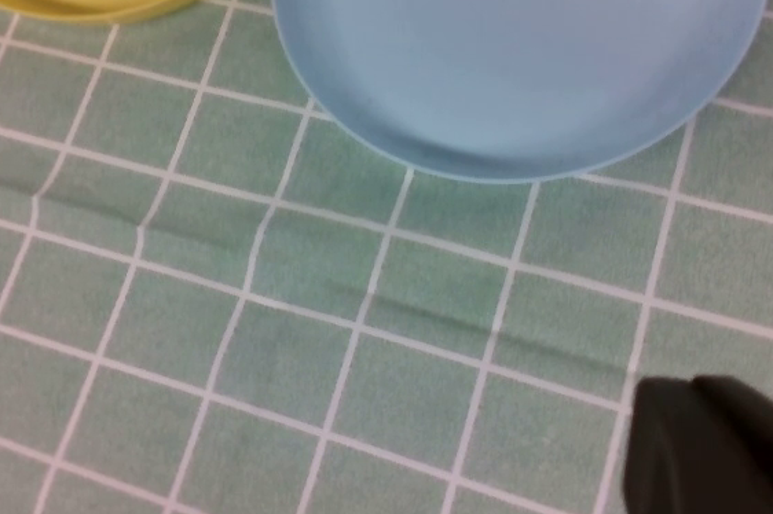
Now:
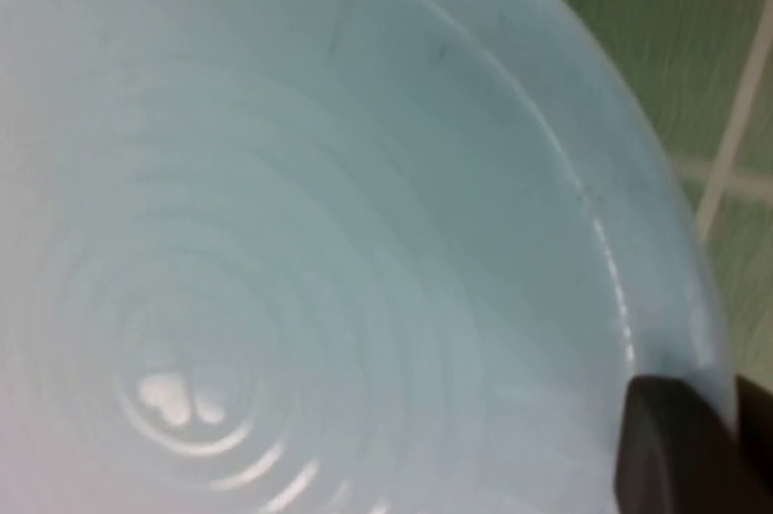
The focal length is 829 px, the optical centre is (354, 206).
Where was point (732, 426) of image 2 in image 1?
on the gripper
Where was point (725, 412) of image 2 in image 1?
on the gripper
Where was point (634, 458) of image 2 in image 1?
on the gripper
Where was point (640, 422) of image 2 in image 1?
on the gripper
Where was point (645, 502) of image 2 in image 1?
on the gripper
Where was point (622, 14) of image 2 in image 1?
out of view
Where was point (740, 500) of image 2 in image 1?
on the gripper
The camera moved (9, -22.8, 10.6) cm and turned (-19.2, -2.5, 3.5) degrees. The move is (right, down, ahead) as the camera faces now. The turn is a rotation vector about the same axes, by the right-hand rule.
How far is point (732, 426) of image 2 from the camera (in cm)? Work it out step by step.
In image 1: it moves with the camera, so can't triangulate
Depth ≈ 10.0 cm
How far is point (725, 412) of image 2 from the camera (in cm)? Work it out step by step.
In image 1: it moves with the camera, so can't triangulate
Depth ≈ 10.2 cm
